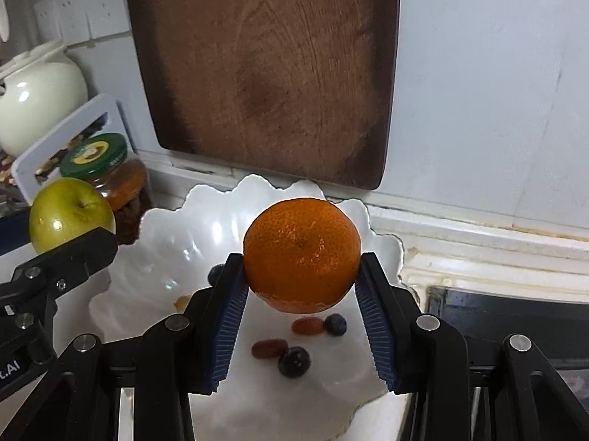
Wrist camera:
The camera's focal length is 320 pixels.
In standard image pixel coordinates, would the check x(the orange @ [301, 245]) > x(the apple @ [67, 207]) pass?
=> yes
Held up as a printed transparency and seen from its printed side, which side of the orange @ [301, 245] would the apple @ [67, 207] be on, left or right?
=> left
